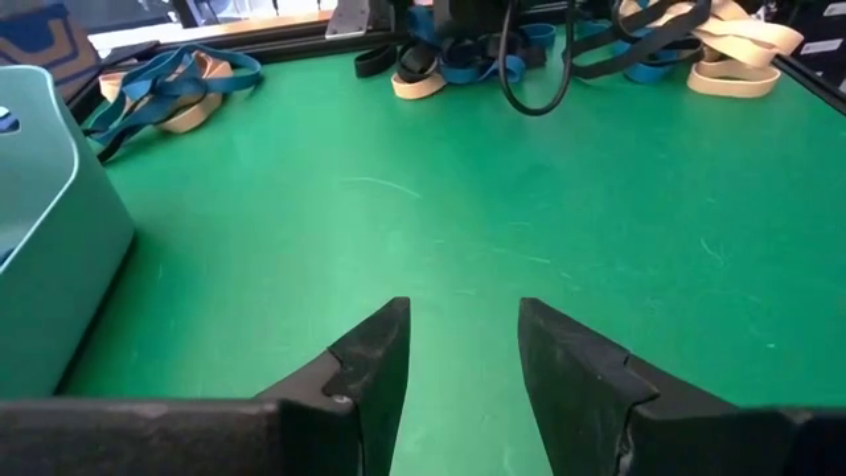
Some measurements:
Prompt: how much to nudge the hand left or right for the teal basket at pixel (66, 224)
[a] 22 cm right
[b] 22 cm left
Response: b

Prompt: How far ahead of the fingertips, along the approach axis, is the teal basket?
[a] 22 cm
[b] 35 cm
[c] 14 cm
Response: c

